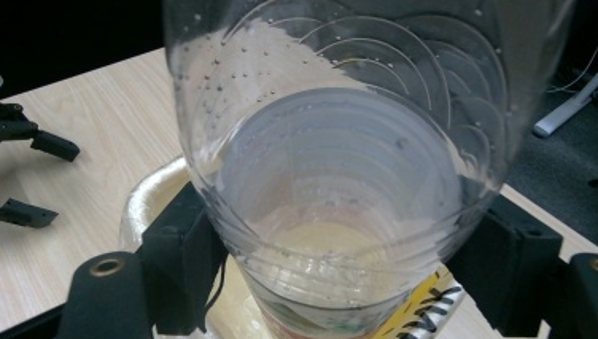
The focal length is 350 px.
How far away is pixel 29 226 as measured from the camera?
0.311 meters

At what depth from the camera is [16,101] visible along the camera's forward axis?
427 millimetres

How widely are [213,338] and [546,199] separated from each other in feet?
4.702

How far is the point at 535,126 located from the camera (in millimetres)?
1453

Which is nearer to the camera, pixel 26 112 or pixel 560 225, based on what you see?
pixel 560 225

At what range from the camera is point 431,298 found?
0.167m

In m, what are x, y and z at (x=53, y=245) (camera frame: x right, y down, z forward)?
(-0.225, 0.070, 0.314)

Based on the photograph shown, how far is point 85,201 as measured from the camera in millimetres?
348

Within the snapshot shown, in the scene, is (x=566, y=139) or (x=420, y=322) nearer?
(x=420, y=322)

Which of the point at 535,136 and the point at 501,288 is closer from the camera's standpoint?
the point at 501,288

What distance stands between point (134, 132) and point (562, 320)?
433 millimetres

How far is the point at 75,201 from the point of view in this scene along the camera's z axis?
347 mm

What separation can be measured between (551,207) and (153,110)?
4.431 ft

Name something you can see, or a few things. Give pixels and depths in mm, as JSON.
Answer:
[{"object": "tub", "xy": [143, 212], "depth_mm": 180}]

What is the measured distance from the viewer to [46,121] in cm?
41.0

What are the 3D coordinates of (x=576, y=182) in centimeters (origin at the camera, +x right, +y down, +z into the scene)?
(106.2, 4.9, 130.4)

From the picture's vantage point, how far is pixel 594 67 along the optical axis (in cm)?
165.4
